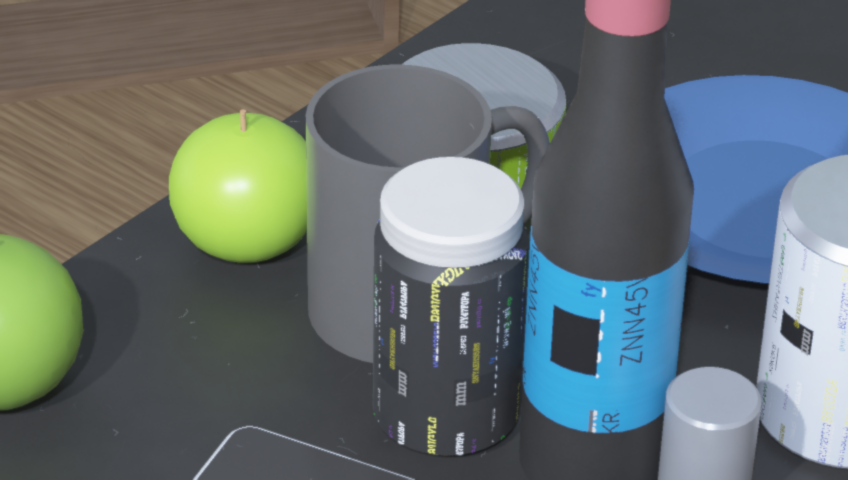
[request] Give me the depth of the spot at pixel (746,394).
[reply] 40.0 inches
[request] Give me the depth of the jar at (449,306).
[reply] 39.8 inches
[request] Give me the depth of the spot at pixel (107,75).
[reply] 112.9 inches
